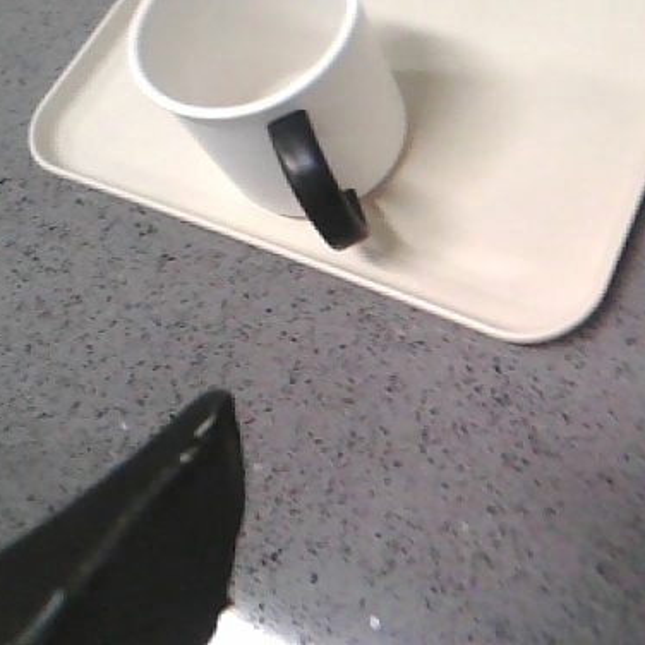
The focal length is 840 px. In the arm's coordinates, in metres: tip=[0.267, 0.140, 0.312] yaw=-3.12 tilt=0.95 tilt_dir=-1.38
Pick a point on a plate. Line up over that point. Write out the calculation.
Plate: at (558, 79)
Spot straight below the gripper: (610, 629)
Gap right in the image: about 0.003 m
Gap up in the image: about 0.226 m
Image right, in the arm's axes = (cos(yaw), sin(yaw)) = (cos(-3.12), sin(-3.12)) = (-1.000, -0.022)
Image up, in the arm's axes = (-sin(yaw), cos(yaw)) = (0.022, -1.000)
Move = gap right * image right + gap up * image up = 0.003 * (-1.000, -0.022) + 0.226 * (0.022, -1.000) = (0.002, -0.226) m
New position = tip + move = (0.267, 0.140) + (0.002, -0.226) = (0.269, -0.086) m
Length of the move = sqrt(0.002^2 + (-0.226)^2) = 0.226 m
Already lined up (within 0.02 m)? 0.226 >= 0.02, so no
